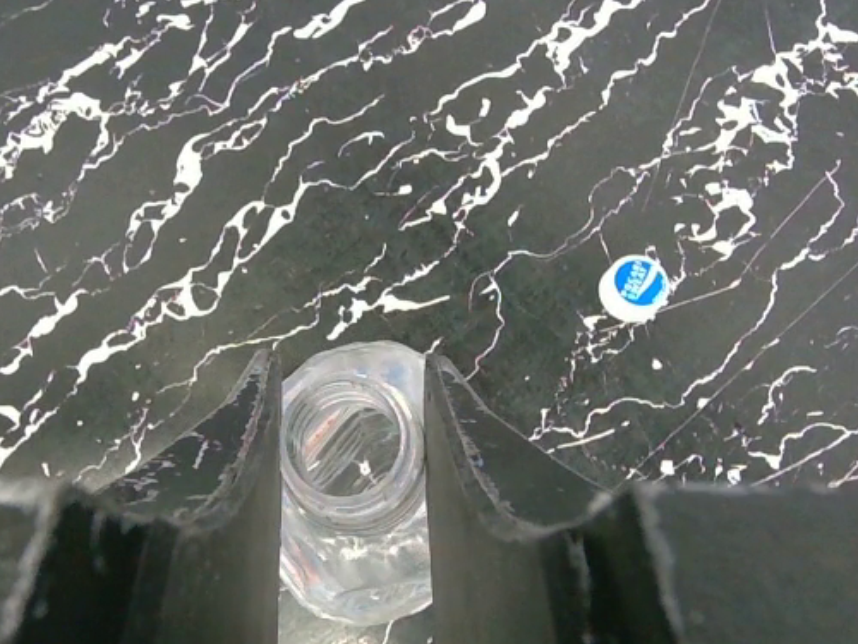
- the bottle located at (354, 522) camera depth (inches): 6.0
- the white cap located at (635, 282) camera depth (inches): 13.0
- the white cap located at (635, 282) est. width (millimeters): 32
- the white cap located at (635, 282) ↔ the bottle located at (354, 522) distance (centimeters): 22.9
